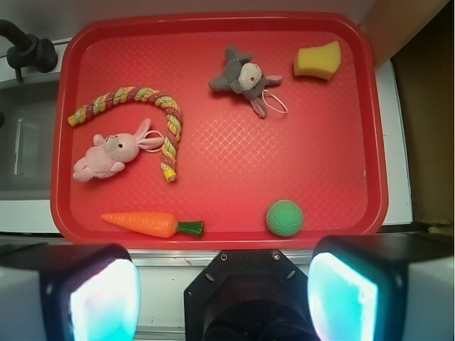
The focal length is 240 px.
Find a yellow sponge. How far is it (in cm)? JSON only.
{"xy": [318, 60], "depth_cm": 28.1}
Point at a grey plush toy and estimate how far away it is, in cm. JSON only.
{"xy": [242, 77], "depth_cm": 27.9}
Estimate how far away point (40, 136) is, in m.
0.312
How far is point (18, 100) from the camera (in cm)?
31.8
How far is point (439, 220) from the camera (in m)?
0.247
